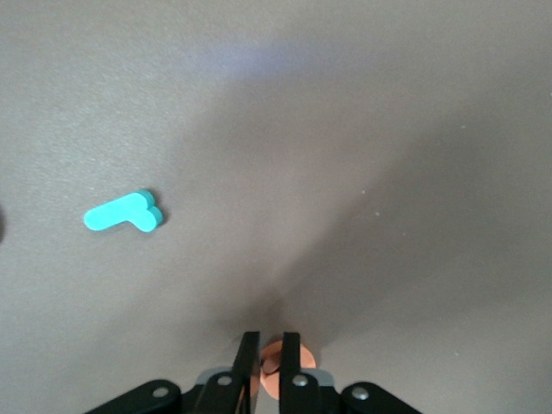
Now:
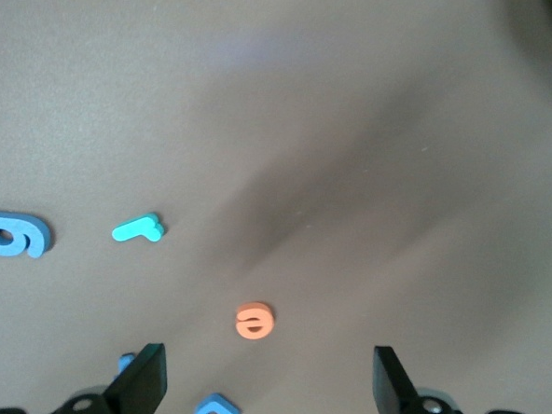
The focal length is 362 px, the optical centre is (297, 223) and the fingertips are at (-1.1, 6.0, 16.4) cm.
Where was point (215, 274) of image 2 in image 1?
[238, 287]
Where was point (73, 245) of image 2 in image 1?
[30, 240]
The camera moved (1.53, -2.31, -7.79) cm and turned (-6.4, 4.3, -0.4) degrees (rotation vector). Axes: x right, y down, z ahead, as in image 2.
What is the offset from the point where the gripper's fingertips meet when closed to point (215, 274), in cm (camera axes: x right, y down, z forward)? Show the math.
In image 1: (238, 287)
Lens distortion: small
Corrected for the turn = (238, 287) rotated by (6.4, -4.3, 0.4) degrees = (210, 246)
Shift in y = 246 − 274 = -28 px
Pixels from centre = 246 − 223 = 23 px
Depth = (focal length × move down − pixels from centre × move ahead) ÷ shift = (362 × (-2.31) − 23 × (-7.79)) ÷ (-28) = (-836.22 − (-179.17)) ÷ (-28) = -657.05 ÷ (-28) = 23.5 cm
Right of the camera = (x − centre x) × depth ÷ focal length = (215 − 297) × 23.5 ÷ 362 = -5.3 cm
Down from the camera = (y − centre y) × depth ÷ focal length = (274 − 223) × 23.5 ÷ 362 = 3.3 cm
Offset = (right, down, depth) − fingertips = (-5.3, 3.3, 23.5) − (-1.1, 6.0, 16.4) = (-4.2, -2.7, 7.1) cm
Between the fingers? no
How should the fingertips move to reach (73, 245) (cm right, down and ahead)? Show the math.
In image 1: (30, 240)
Lens distortion: small
Corrected for the turn = (30, 240) rotated by (6.4, -4.3, 0.4) degrees = (-15, 197)
Shift in x = -15 − 73 = -88 px
Pixels from centre = -15 − 297 = -312 px
Depth = (focal length × move right − pixels from centre × move ahead) ÷ shift = (362 × 1.53 − (-312) × (-7.79)) ÷ (-88) = (553.86 − 2430.48) ÷ (-88) = -1876.62 ÷ (-88) = 21.3 cm
Right of the camera ≈ -13.3 cm
Down from the camera ≈ 1.3 cm
Offset = (right, down, depth) − fingertips = (-13.3, 1.3, 21.3) − (-1.1, 6.0, 16.4) = (-12.2, -4.7, 4.9) cm
Between the fingers? no
